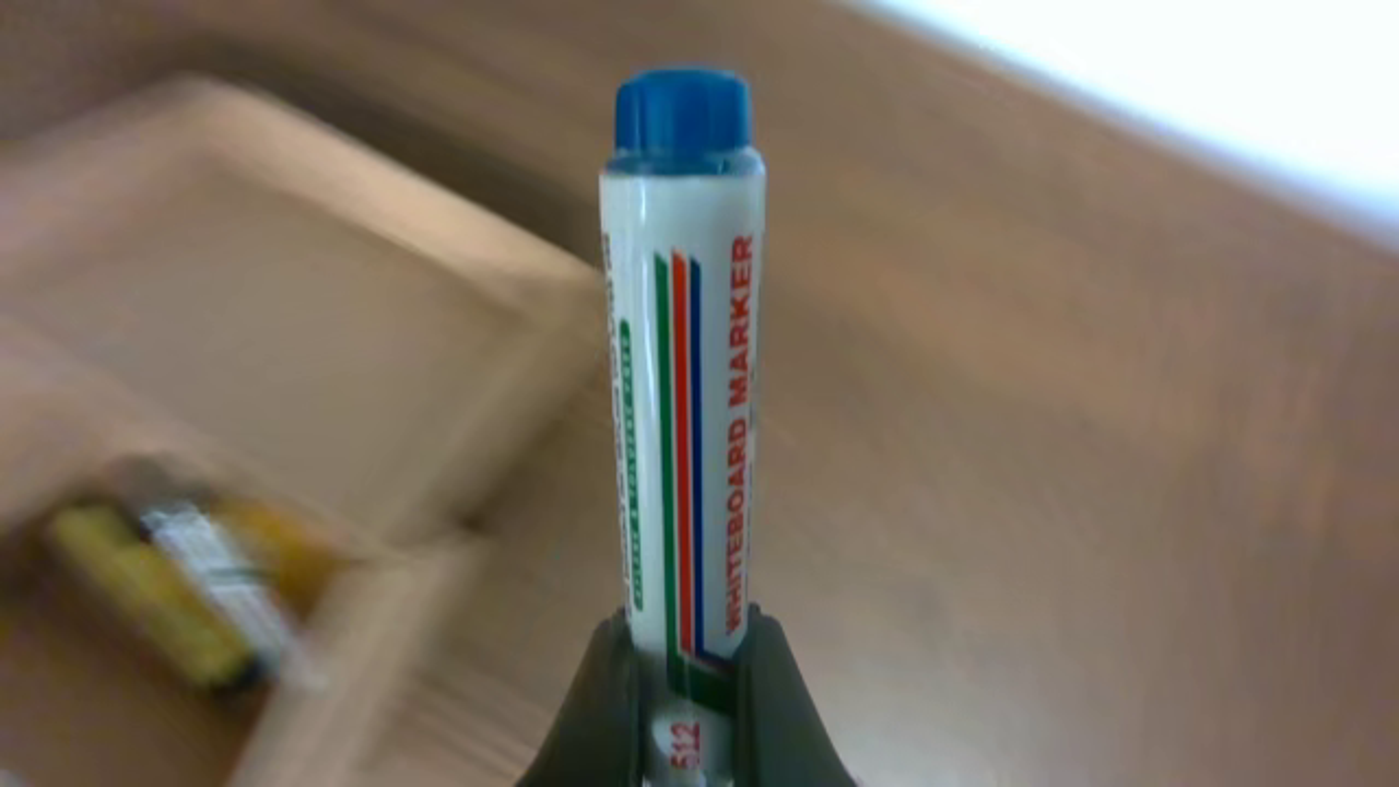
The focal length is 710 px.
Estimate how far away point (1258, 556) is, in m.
0.327
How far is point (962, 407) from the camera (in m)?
0.338
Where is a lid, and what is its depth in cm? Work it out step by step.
Location: (683, 106)
Edges: (617, 111), (748, 111)
Span in pixels = 748 − 617 = 131 px
Actual span ≈ 1.2 cm
Depth = focal length × actual span / span in pixels = 710 × 1.2 / 131 = 6.5 cm
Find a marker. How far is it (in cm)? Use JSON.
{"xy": [683, 175], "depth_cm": 6.1}
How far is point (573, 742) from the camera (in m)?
0.062
